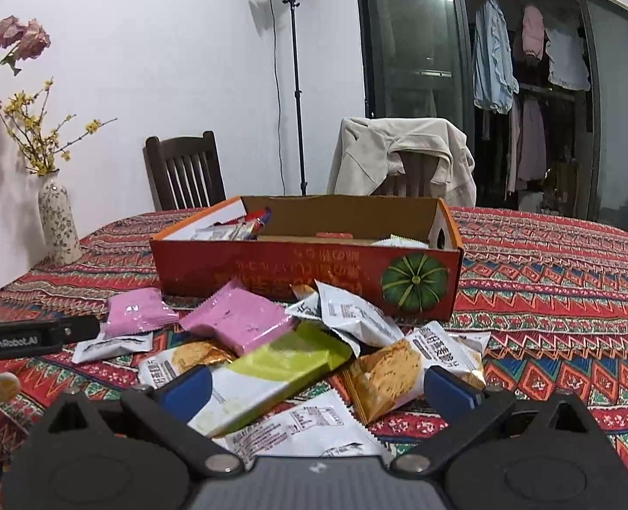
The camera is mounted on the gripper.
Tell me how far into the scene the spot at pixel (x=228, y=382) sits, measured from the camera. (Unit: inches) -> 7.6 in
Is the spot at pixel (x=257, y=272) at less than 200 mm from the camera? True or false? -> false
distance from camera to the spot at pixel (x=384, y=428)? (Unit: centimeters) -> 17.2 cm
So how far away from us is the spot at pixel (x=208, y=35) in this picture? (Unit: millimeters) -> 1150 mm
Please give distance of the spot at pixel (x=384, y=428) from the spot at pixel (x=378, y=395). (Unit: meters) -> 0.021 m
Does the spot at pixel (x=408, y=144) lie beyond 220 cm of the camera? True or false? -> false
